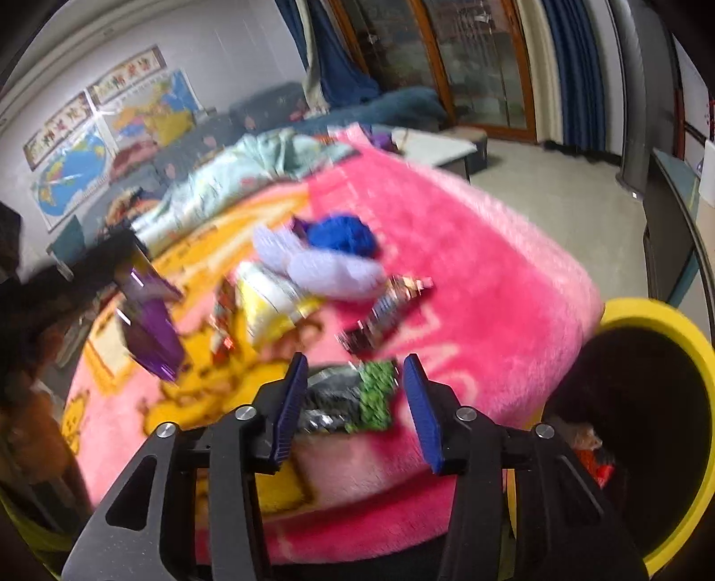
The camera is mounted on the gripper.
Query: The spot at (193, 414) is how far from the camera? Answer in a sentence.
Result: Seen from the camera, the spot at (193, 414) lies at a depth of 187 mm.
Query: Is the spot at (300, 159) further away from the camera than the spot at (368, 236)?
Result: Yes.
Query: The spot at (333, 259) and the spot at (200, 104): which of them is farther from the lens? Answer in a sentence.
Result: Checking the spot at (333, 259) against the spot at (200, 104), the farther from the camera turns out to be the spot at (200, 104).
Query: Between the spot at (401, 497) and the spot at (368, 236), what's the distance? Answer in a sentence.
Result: Going straight from the spot at (401, 497) to the spot at (368, 236) covers 215 mm.
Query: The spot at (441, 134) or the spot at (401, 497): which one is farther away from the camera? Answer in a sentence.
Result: In this photo, of the spot at (441, 134) and the spot at (401, 497), the more distant one is the spot at (441, 134).
